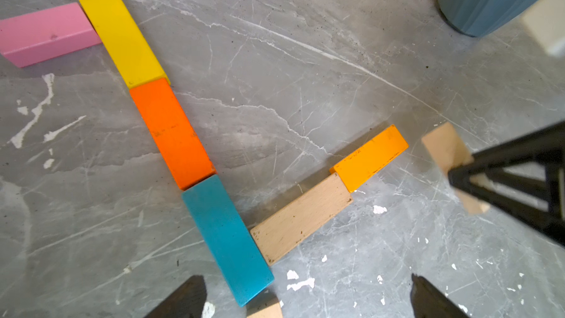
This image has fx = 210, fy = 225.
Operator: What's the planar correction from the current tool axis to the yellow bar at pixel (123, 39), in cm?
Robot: 15.4 cm to the left and 9.9 cm up
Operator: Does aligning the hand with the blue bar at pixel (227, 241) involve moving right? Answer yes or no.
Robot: no
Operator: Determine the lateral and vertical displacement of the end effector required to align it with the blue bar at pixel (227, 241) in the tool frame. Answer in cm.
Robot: 5.8 cm to the left and 3.0 cm down
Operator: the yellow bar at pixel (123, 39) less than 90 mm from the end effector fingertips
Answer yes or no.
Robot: no
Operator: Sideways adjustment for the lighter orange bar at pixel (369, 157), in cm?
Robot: 6.4 cm to the right
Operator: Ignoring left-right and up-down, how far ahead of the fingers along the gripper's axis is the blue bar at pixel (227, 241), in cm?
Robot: 5.7 cm
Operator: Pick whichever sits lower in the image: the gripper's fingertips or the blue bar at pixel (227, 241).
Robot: the gripper's fingertips
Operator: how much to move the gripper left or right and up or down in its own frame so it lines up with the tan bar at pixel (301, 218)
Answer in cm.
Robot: 0.2 cm to the left and 2.6 cm down
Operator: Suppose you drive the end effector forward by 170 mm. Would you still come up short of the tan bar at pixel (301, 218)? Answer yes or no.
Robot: no
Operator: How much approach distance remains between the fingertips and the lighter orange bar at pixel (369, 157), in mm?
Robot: 127 mm
